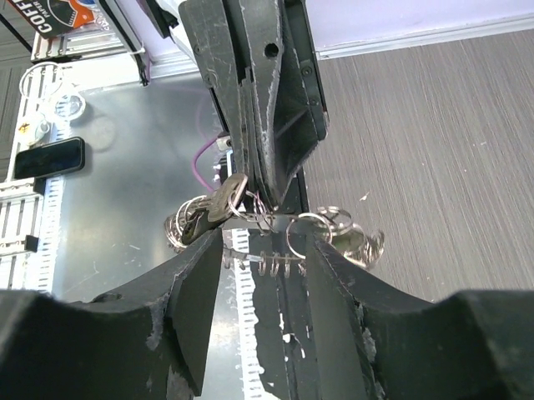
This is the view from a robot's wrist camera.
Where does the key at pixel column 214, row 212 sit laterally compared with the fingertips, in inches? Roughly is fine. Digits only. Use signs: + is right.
-1
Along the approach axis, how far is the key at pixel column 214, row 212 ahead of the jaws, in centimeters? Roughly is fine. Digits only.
1
